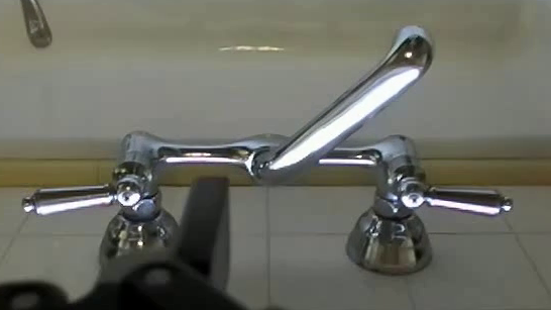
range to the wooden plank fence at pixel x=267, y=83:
Wooden plank fence not found.
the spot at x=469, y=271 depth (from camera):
59.6 centimetres.
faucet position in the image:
x=340, y=111
